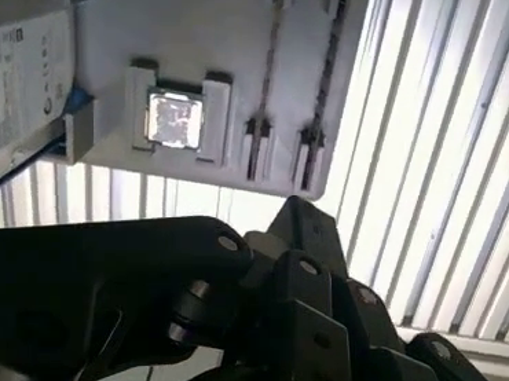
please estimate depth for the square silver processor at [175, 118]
0.341 m
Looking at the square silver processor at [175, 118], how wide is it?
0.034 m
